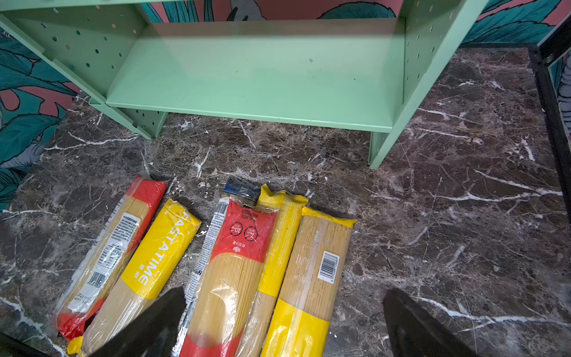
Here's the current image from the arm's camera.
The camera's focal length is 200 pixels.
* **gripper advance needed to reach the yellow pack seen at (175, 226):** 23.5 centimeters.
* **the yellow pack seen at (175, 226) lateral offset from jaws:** 19.2 centimeters to the left.
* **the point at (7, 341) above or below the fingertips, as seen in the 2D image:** Below.
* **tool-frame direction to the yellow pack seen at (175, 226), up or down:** Down.
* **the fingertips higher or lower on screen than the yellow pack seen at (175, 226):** Lower.
